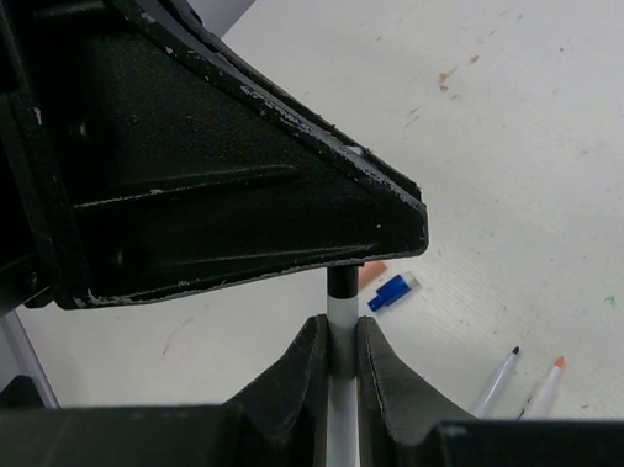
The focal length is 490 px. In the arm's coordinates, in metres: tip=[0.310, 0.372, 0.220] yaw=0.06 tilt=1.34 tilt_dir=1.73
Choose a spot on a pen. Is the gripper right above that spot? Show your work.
Pen: at (497, 382)
Where the gripper would land: (342, 306)
Error right in the image: about 0.023 m
Error up in the image: about 0.007 m, after correcting for the viewing angle (in raw pixels, the point is below the landing spot)
Image right, in the arm's axes = (cos(yaw), sin(yaw)) = (cos(0.06), sin(0.06)) = (0.998, 0.060)
Image up, in the arm's axes = (-sin(yaw), cos(yaw)) = (-0.060, 0.998)
Move = error right * image right + error up * image up = 0.023 * (0.998, 0.060) + 0.007 * (-0.060, 0.998) = (0.023, 0.008) m
New position = tip + move = (0.310, 0.372) + (0.023, 0.008) = (0.333, 0.380) m
Length of the move = sqrt(0.023^2 + 0.008^2) = 0.024 m
Lined up (within 0.02 m)? 0.024 >= 0.02, so no
